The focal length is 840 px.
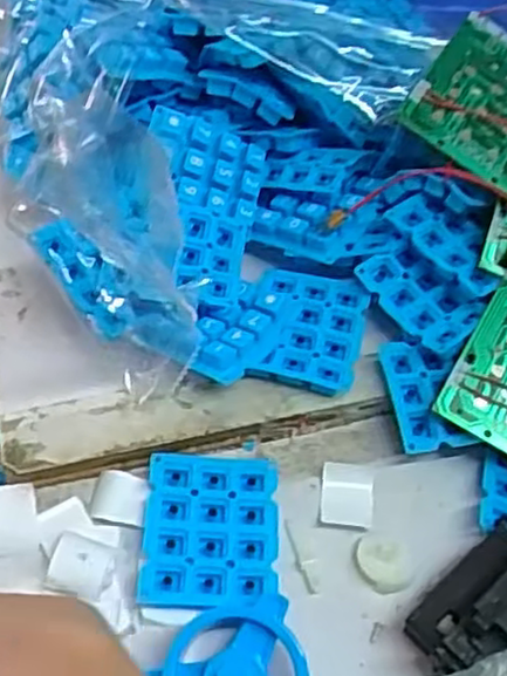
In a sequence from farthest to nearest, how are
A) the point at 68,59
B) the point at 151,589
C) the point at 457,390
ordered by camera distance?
the point at 68,59 → the point at 457,390 → the point at 151,589

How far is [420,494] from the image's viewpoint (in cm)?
34.5

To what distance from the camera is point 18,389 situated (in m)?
0.351

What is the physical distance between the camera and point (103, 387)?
1.154 feet

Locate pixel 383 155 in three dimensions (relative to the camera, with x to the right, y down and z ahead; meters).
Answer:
(0.062, -0.087, 0.396)

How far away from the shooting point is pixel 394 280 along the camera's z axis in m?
0.377

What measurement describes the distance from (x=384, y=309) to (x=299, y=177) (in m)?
0.078

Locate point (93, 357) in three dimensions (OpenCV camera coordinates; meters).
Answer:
(-0.068, 0.008, 0.356)

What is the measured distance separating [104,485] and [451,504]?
139 millimetres

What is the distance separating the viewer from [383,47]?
0.395 meters

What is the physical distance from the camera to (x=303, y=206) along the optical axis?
393 millimetres

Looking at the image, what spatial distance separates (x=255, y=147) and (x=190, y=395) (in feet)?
0.419

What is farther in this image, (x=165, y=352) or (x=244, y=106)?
(x=244, y=106)

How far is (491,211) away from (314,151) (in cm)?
8.9

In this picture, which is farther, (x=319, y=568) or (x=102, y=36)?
(x=102, y=36)

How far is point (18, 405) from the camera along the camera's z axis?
13.56 inches

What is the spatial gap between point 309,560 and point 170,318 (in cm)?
11.3

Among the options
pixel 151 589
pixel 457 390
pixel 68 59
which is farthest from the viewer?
pixel 68 59

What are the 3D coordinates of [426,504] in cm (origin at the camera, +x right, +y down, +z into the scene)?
(7.0, 6.7, 34.3)

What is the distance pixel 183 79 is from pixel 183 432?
0.178 meters

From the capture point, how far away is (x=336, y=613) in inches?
12.40

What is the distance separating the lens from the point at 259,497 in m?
0.332

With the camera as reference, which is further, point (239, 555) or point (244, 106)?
point (244, 106)
